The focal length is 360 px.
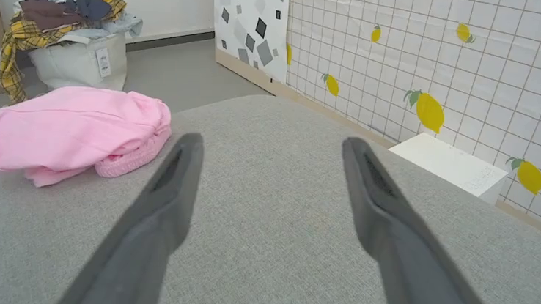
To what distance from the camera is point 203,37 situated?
2076mm

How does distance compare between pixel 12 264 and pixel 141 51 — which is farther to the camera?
pixel 141 51

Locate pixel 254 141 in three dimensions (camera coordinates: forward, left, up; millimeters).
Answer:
(479, 21, 14)

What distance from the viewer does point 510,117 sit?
78.7cm

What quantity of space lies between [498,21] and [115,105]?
76.2 centimetres

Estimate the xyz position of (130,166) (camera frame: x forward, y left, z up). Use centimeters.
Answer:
(40.5, 15.5, -1.7)

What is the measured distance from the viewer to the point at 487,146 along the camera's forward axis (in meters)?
0.848

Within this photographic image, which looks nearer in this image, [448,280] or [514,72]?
[448,280]

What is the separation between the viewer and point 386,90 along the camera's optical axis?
1.020 meters

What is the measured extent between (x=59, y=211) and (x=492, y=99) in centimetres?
84.6

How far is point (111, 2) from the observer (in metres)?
1.254

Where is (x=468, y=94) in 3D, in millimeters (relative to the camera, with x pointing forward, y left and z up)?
(842, -460, 134)

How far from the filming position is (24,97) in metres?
1.330

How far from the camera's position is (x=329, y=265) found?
0.308 meters

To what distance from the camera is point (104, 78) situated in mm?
1380

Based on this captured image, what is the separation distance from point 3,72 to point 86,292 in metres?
1.511

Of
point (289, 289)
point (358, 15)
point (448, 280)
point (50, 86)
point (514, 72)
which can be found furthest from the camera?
point (50, 86)

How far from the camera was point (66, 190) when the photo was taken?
38.3 centimetres

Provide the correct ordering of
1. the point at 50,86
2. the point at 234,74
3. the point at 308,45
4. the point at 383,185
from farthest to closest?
the point at 234,74
the point at 50,86
the point at 308,45
the point at 383,185

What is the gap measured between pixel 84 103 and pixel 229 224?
220mm

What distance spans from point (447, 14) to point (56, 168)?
0.837 metres

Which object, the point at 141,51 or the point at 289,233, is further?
the point at 141,51

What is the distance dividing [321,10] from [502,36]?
1.723 ft
